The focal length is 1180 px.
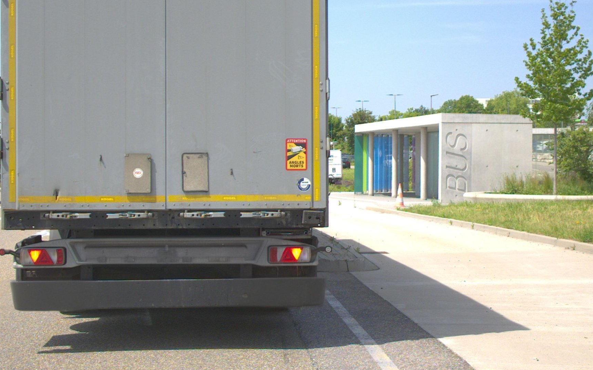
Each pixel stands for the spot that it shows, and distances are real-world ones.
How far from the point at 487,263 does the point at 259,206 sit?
30.8 ft

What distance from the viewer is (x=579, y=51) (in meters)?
33.7

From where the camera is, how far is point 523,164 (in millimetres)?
40570

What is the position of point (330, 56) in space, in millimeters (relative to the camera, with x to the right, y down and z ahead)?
(258, -979, 8998)

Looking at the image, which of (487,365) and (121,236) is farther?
(121,236)

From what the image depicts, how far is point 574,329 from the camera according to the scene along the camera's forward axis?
427 inches

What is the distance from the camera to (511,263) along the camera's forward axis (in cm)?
1764

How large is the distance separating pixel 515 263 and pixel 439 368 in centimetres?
937

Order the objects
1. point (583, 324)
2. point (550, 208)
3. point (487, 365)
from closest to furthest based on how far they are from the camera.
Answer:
point (487, 365)
point (583, 324)
point (550, 208)

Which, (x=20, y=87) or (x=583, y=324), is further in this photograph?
(x=583, y=324)

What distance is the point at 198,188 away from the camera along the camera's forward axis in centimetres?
908

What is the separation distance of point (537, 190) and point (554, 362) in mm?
25876

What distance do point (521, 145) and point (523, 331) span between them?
30.6 m

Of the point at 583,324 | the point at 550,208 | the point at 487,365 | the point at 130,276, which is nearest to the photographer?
the point at 487,365

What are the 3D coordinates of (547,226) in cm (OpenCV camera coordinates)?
(500, 83, 2343)

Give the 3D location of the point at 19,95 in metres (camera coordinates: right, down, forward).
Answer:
(-2.09, -0.67, 8.85)

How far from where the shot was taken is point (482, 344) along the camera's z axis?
9.74m

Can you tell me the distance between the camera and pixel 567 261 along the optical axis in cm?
1800

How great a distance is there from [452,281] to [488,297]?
1.82 meters

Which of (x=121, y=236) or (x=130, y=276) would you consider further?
(x=121, y=236)

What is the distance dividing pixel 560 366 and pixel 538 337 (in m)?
1.49

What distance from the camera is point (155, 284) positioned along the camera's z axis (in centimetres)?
1019

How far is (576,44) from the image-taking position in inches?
1340
